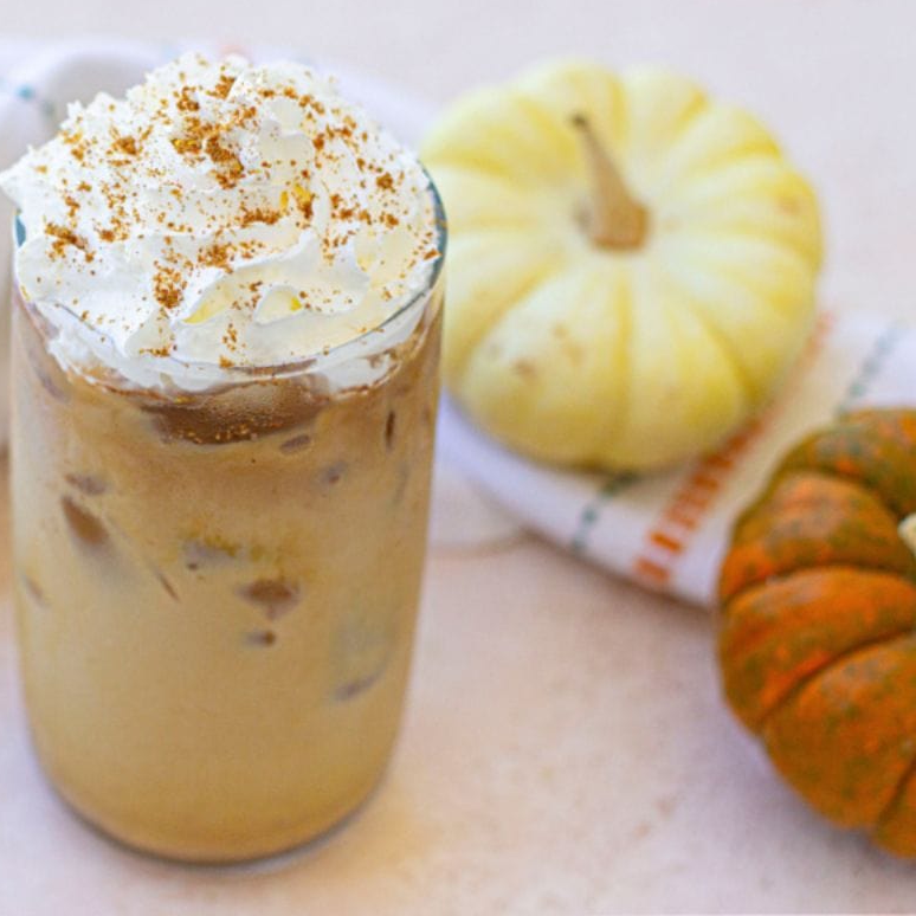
[request] How far is the base of glass at column 214, row 858 from me, looking through this camera, in inches? Tell me briefly.
[reply] Estimated at 20.8 inches.
[request] So which is further, the glass rim at column 286, row 365 or the white pumpkin at column 618, row 263? Tell me briefly.
[reply] My answer is the white pumpkin.
[request] How distant is the swirl of whipped cream at column 220, row 225 from the white pumpkin at column 618, row 263, in inches? Tell me briefly.
[reply] 6.4 inches or so.
[request] Find the depth of the iced coffee drink at column 221, row 453. (Unit: inches) Tell me briefly.
[reply] Looks like 17.9 inches.
[request] What's the spatial distance between the iced coffee drink at column 221, row 453 and the base of glass at column 214, row 858, in inches? Tell me briefly.
[reply] They're about 4.3 inches apart.
[request] How far into the scene is the swirl of whipped cream at column 220, row 225, counting from the camera, in inches? Tell me briefly.
[reply] About 17.7 inches.
[request] Between the spot at pixel column 888, row 63 and the spot at pixel column 219, row 695, which is at greater depth? Tell me briefly.
[reply] Farther: the spot at pixel column 888, row 63
[request] Please tell me the depth of the spot at pixel column 371, row 257 as seen from the camera. (Unit: inches) Tell me briefly.
[reply] 17.8 inches.
